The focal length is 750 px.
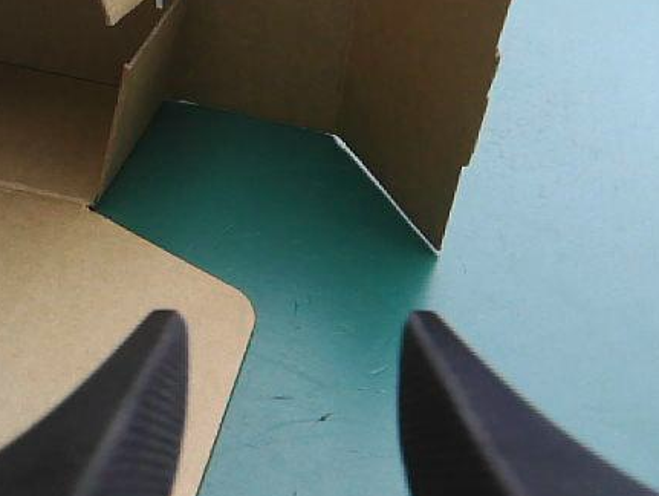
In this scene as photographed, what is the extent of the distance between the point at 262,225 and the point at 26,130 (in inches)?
5.50

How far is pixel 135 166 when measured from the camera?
1.261 feet

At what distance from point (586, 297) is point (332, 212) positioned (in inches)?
4.89

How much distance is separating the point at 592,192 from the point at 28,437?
0.379 meters

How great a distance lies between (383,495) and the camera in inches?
11.21

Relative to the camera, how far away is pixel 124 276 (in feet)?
1.097

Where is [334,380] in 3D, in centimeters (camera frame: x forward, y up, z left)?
(31.3, -5.3, -0.2)

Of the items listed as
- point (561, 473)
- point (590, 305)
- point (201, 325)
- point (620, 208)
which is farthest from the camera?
point (620, 208)

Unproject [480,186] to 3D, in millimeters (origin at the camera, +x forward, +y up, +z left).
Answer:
(408, 33, -81)

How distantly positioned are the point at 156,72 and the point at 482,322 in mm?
197

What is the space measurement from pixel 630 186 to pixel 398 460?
0.722 feet

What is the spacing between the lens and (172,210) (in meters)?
0.366

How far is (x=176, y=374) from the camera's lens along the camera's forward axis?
0.370ft

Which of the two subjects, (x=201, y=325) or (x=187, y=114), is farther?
(x=187, y=114)

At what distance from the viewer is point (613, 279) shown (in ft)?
1.229

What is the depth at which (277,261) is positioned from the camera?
353 millimetres

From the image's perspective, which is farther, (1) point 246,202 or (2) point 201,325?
(1) point 246,202

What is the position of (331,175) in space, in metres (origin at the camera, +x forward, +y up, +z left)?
(0.398, 0.038, -0.001)

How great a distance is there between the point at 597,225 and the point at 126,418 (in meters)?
0.352

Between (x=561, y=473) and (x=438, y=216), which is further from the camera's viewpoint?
(x=438, y=216)

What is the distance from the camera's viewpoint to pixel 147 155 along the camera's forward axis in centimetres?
39.1

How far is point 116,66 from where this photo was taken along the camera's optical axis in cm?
40.4

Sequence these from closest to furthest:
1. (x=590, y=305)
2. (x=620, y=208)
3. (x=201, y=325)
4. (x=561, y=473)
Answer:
1. (x=561, y=473)
2. (x=201, y=325)
3. (x=590, y=305)
4. (x=620, y=208)
